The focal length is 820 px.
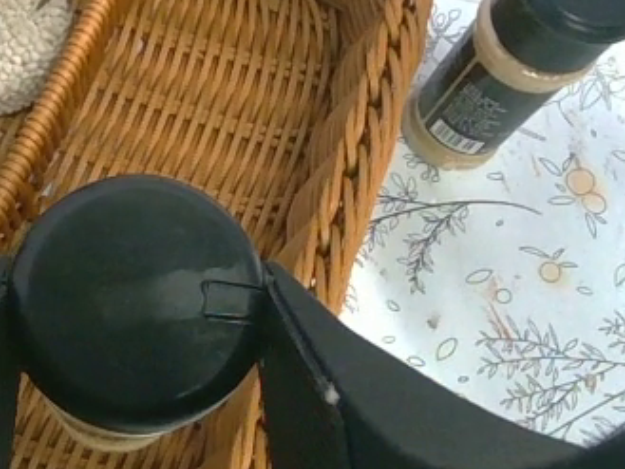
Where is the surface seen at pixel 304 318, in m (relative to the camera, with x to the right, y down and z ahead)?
(-0.002, 0.011, 0.115)

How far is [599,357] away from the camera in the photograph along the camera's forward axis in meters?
0.330

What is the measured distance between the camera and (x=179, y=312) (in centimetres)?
12.3

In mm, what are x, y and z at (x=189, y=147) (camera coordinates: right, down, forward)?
(-47, -33, 306)

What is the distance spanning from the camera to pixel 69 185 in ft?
0.948

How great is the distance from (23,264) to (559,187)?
26.8 cm

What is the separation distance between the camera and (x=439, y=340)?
1.036ft

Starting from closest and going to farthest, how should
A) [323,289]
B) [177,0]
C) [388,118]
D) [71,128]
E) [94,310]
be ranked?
[94,310], [323,289], [388,118], [71,128], [177,0]

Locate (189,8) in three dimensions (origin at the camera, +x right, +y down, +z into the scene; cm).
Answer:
(-5.0, -9.2, 32.3)

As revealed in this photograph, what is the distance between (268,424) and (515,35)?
0.169 meters

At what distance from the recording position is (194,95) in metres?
0.314

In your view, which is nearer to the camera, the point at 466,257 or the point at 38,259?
the point at 38,259

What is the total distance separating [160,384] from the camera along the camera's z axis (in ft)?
0.397

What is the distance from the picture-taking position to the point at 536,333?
327 mm

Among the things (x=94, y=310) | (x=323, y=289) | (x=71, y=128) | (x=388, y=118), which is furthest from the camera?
(x=71, y=128)

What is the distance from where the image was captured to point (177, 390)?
12.2cm

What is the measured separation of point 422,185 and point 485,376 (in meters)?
0.075

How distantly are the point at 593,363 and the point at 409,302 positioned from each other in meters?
0.071

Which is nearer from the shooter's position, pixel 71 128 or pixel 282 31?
pixel 71 128

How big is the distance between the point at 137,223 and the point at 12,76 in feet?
0.533

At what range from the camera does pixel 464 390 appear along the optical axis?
12.31 inches

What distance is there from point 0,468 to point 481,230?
0.249m

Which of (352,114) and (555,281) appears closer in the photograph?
(352,114)
